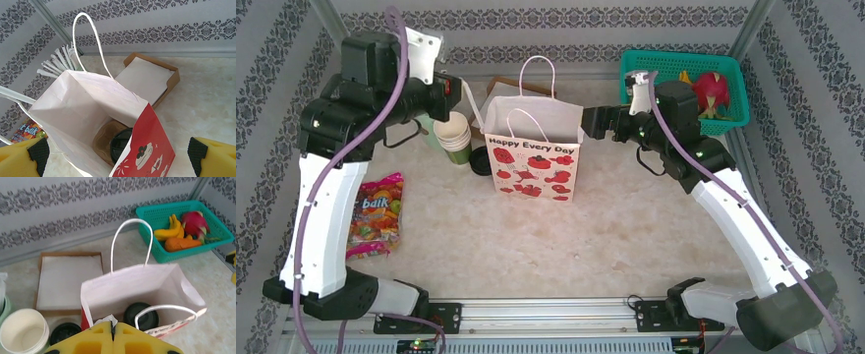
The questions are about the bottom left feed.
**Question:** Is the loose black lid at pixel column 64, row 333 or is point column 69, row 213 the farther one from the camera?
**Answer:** point column 69, row 213

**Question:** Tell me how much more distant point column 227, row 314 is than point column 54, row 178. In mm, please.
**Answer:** 132

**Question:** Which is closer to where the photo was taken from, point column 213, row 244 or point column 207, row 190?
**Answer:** point column 213, row 244

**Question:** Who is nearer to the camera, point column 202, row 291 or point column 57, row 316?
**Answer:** point column 57, row 316

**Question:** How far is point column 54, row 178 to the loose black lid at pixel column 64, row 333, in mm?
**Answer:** 439

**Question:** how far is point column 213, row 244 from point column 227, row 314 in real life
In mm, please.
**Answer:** 261

